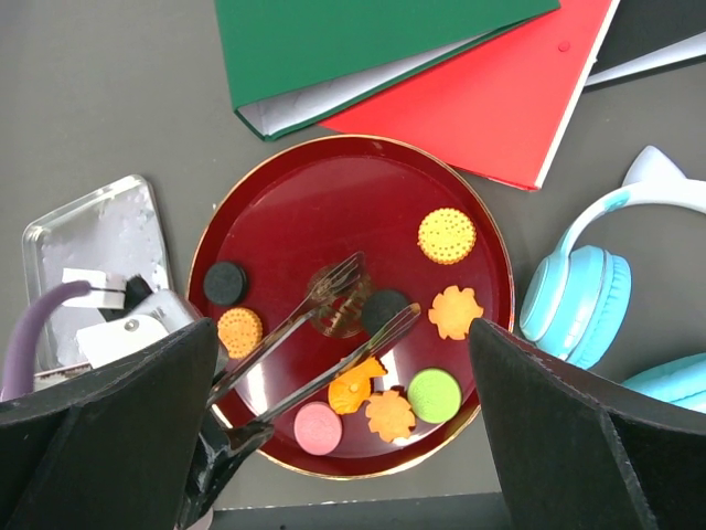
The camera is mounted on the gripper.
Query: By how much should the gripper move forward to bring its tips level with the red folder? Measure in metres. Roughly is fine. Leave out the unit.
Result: 0.26
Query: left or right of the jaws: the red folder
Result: right
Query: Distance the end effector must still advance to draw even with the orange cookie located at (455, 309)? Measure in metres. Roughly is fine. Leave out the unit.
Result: 0.12
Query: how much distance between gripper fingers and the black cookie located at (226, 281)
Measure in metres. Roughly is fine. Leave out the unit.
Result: 0.30
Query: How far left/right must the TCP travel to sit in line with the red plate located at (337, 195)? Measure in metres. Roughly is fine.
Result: left: 0.01
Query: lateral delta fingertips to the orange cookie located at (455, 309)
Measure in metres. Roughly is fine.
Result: right: 0.09
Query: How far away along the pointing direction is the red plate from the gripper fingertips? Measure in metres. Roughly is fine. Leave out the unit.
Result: 0.24
